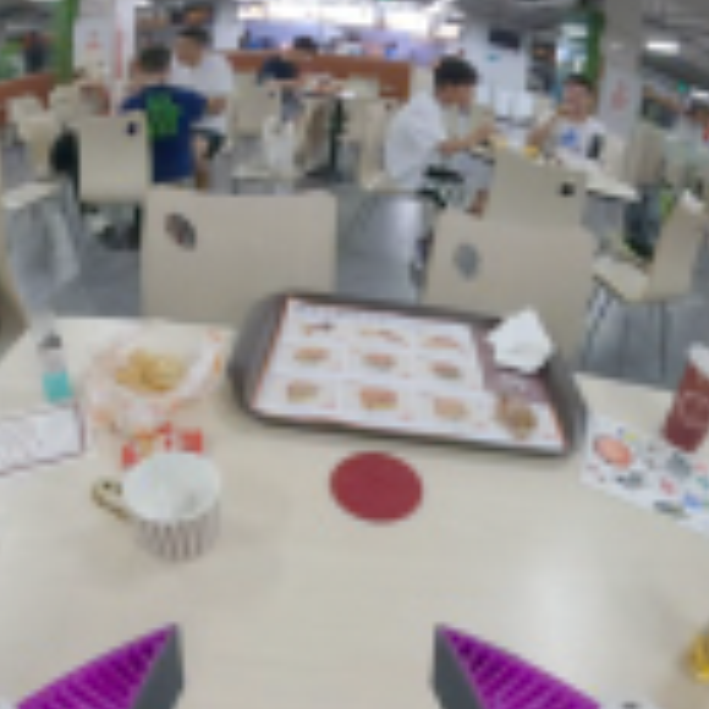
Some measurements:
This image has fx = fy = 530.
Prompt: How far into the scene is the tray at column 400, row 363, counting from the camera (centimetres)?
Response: Maybe 68.3 cm.

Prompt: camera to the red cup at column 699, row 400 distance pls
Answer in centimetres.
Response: The depth is 58.2 cm.

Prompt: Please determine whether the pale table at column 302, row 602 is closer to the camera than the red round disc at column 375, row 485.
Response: Yes

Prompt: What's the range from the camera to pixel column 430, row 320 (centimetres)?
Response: 79.1 cm, roughly.

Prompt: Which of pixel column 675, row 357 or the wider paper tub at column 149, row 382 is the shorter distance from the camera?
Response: It's the wider paper tub at column 149, row 382.

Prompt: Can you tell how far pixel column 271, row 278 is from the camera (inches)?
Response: 36.8 in or so.

